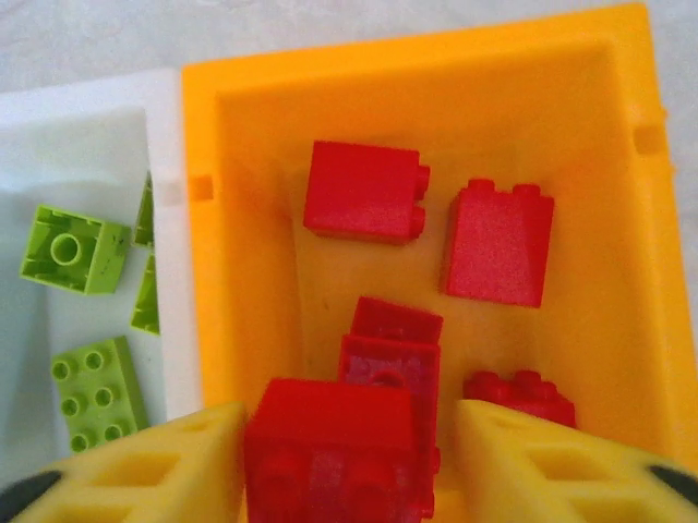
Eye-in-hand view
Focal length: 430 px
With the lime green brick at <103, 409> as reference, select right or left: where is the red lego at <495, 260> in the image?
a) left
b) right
b)
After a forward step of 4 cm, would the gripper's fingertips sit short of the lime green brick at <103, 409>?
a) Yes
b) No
a)
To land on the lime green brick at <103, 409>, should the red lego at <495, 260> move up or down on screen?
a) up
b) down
b)
